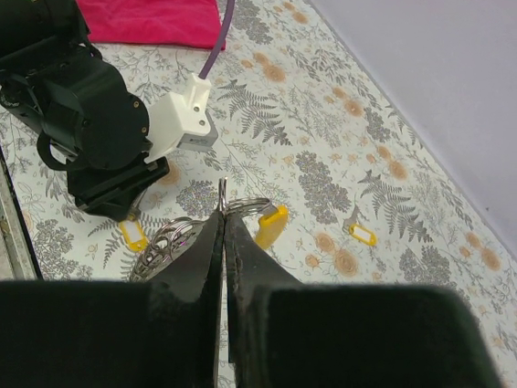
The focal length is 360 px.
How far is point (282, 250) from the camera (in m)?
0.494
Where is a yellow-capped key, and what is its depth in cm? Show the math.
Position in the image: (357, 232)
Endpoints: (349, 227), (376, 241)
Apparent span = sqrt((376 - 349)^2 + (241 - 227)^2) = 30 px
Physical span: about 4.8 cm
Distance from the camera = focal length * physical span / apparent span = 360 * 4.8 / 30 = 57.6 cm
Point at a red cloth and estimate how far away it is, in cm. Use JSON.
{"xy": [130, 4], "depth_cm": 61.5}
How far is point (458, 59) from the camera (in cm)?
64.7
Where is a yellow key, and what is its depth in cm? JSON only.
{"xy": [136, 241], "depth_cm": 43.3}
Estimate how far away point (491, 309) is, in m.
0.560
